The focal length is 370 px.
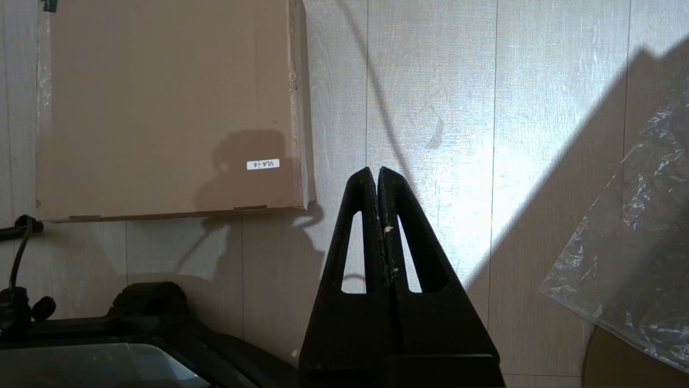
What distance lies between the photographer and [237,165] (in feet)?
1.614

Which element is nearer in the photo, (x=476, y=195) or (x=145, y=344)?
(x=145, y=344)

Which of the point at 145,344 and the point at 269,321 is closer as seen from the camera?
the point at 145,344

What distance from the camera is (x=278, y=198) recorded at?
1.608 ft

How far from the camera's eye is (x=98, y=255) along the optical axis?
65.7 centimetres

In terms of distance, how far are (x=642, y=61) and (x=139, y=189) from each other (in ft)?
2.809

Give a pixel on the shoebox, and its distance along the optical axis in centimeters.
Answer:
(169,102), 49.7 centimeters

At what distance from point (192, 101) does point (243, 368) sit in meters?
0.346

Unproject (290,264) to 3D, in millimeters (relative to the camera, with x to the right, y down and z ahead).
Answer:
(-95, 124, 650)

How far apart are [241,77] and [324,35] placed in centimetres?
23.0

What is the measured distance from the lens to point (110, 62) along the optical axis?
50.1 cm

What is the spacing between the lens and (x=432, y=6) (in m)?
0.658

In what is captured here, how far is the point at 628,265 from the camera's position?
0.577 metres

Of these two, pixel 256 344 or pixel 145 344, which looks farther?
pixel 256 344

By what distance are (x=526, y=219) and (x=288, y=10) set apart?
1.696ft

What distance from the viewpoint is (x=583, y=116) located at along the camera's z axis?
656mm

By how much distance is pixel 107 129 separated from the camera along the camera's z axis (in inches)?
19.39

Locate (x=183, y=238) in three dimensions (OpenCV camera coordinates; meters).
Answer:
(-0.285, 0.078, 0.652)
